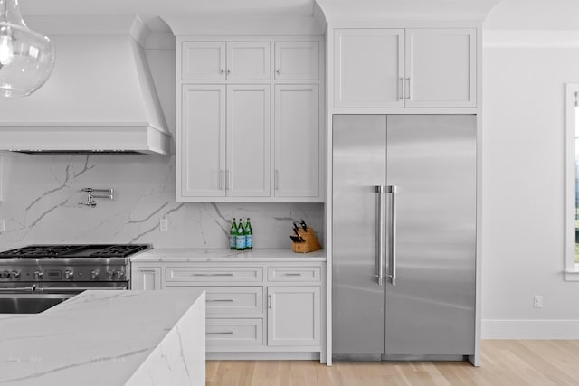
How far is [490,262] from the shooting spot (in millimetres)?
4340

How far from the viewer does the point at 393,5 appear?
3.57m

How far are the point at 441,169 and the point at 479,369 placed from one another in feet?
4.84

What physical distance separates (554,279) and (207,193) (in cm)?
305

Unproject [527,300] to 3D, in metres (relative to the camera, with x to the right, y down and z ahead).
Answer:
(2.06, 0.93, 4.35)

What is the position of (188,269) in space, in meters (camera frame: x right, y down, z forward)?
(-0.75, 0.57, 3.73)

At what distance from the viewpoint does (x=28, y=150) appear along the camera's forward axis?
362 cm

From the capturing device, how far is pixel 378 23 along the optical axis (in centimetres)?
368

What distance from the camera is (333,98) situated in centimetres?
368

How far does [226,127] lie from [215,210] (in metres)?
0.76

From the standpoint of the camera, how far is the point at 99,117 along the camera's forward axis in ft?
11.8

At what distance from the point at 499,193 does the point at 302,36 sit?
214 centimetres

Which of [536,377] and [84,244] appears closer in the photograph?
[536,377]

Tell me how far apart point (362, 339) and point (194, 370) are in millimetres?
1922

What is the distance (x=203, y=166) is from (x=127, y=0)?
4.28 feet

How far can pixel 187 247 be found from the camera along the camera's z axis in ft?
14.0

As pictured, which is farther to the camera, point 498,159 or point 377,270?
point 498,159

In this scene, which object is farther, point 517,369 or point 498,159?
point 498,159

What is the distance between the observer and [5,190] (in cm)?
423

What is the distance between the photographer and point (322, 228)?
4289mm

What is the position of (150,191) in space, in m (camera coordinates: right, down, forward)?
(-1.18, -0.02, 4.27)
